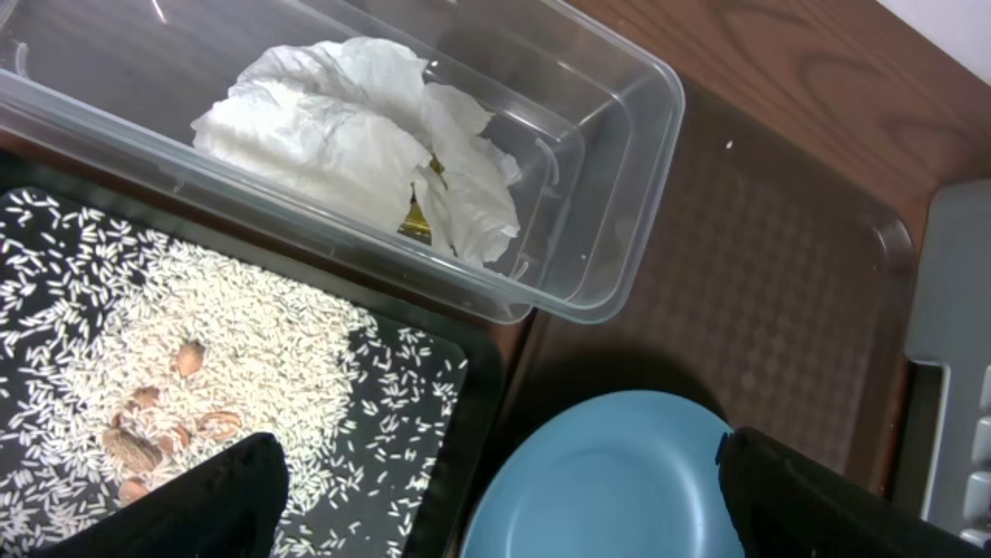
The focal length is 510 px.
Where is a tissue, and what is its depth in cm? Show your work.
Position in the image: (332, 121)
Edges: (238, 78), (509, 183)
Apparent size = sqrt((509 - 238)**2 + (183 - 78)**2) = 291 px
Physical size ~ 13.7 cm
Depth = focal length * physical size / apparent size = 510 * 13.7 / 291 = 24.0 cm
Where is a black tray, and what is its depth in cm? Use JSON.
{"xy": [442, 509], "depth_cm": 28.8}
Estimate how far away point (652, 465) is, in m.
0.324
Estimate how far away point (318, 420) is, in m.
0.271
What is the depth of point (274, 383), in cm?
26.5
